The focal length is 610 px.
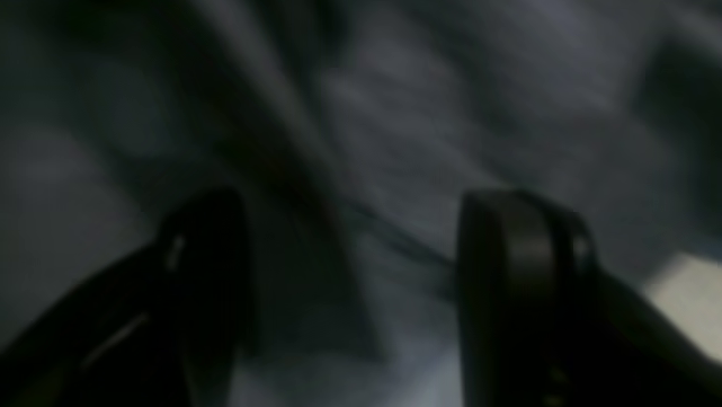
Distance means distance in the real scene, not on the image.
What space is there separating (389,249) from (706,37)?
9.8 cm

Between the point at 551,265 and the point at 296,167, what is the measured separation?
63 millimetres

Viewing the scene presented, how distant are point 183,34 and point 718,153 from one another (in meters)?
0.137

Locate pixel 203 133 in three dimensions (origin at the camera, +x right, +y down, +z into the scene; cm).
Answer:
(-3.2, -1.4, 12.9)

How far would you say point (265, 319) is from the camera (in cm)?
13.3

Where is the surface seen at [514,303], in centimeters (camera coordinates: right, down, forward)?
(2.0, 1.3, 8.1)

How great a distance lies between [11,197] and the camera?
12.0 centimetres

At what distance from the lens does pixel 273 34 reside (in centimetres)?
12.5

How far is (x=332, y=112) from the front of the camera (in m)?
0.132

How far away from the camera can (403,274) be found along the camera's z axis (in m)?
0.138

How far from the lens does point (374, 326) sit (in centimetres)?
13.6

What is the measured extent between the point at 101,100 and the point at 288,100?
0.123ft

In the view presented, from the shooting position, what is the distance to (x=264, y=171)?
0.130 metres

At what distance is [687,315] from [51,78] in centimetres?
110.4

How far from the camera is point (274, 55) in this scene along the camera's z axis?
0.125 m

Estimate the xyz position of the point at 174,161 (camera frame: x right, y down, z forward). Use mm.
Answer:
(-39, -8, 129)

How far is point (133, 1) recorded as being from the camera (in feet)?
0.403

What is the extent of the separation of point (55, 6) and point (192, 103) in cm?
3.1
